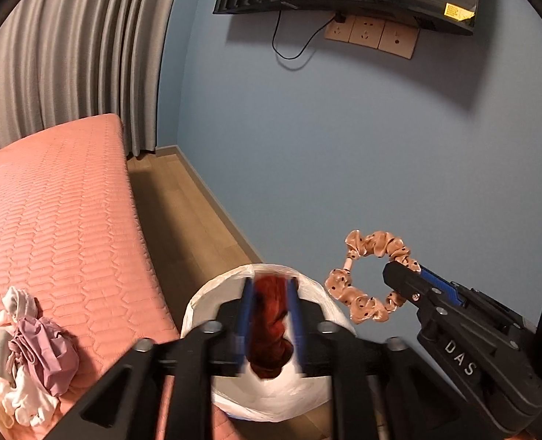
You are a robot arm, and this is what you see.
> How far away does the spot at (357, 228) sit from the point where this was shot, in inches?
Roughly 22.0 inches.
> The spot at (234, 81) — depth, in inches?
Roughly 31.7 inches.
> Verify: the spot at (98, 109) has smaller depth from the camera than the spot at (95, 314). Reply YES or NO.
NO.
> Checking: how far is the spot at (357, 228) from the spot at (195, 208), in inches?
Roughly 35.7 inches.
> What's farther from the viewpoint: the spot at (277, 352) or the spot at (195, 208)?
The spot at (195, 208).
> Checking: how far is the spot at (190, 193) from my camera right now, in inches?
Roughly 50.7 inches.
